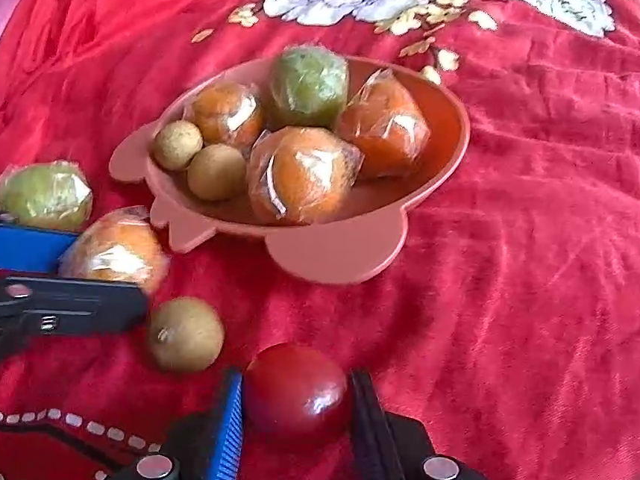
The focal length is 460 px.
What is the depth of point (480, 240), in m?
0.151
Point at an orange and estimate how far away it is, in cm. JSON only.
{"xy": [119, 250], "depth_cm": 15.2}
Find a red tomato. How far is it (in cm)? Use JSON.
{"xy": [298, 392], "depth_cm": 10.7}
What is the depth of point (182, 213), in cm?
17.5
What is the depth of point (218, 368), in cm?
15.0
